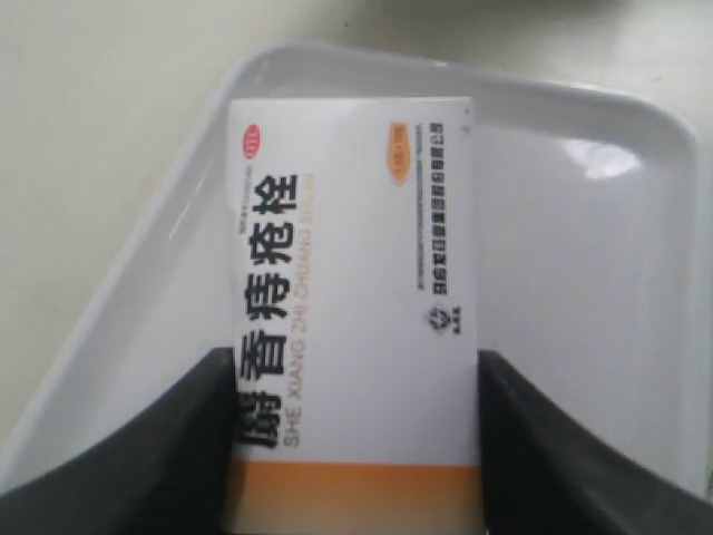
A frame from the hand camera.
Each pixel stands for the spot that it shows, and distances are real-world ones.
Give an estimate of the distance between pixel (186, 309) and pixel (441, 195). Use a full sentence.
A straight line from pixel (186, 309) to pixel (441, 195) would be 4.9 in long.
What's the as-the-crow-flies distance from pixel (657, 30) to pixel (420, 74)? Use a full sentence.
The vector from pixel (657, 30) to pixel (420, 74) has a length of 4.0 in.
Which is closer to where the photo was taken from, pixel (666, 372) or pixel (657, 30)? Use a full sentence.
Of pixel (666, 372) and pixel (657, 30), the lower depth value goes to pixel (666, 372).
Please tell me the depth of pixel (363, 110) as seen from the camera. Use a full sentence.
The camera sees pixel (363, 110) at a depth of 4.7 in.
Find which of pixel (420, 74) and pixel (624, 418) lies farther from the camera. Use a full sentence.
Ranking pixel (420, 74) and pixel (624, 418) by depth, the farther comes out as pixel (420, 74).
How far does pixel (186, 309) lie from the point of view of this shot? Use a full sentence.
The picture puts pixel (186, 309) at a depth of 8.1 in.
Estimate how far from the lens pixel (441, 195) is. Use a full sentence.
The z-distance from the camera to pixel (441, 195) is 4.5 in.
